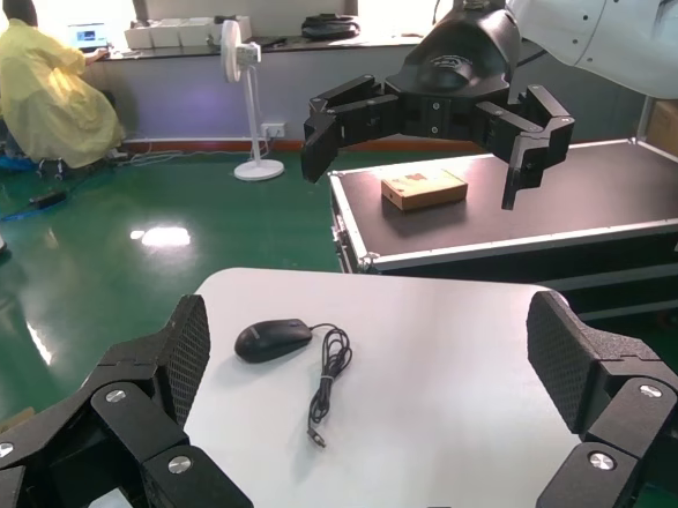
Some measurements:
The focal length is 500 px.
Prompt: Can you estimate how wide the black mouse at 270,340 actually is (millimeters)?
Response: About 52 mm

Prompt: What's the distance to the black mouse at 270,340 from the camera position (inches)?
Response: About 27.1 in

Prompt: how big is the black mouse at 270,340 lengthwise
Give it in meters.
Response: About 0.104 m

